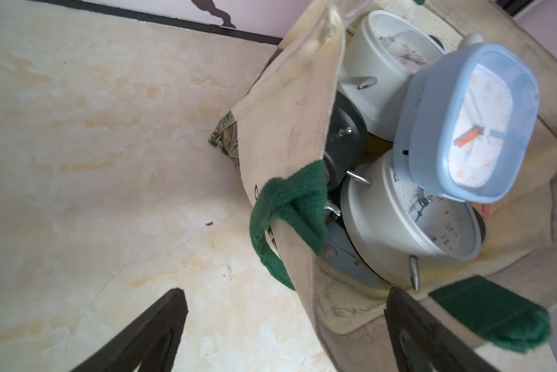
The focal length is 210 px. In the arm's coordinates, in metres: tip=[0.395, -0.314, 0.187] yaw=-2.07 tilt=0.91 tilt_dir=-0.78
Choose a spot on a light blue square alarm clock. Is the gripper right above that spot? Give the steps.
Light blue square alarm clock: at (470, 111)
Spot straight below the gripper: (232, 285)
Error right in the picture ≈ 0.118 m
Error up in the picture ≈ 0.104 m
Picture right, in the arm's axes = (cos(yaw), sin(yaw)) = (cos(-2.07), sin(-2.07)) = (-0.479, -0.878)
Picture up, in the arm's axes = (-sin(yaw), cos(yaw)) = (0.878, -0.479)
Move = error right · picture right + error up · picture up = 0.118 · (-0.479, -0.878) + 0.104 · (0.878, -0.479) = (0.035, -0.153) m
Goal = tip + move = (0.395, -0.314) + (0.035, -0.153) = (0.430, -0.467) m
Length of the move = √(0.035² + (-0.153)²) = 0.157 m
Lined up (within 0.02 m)? 0.157 ≥ 0.02, so no
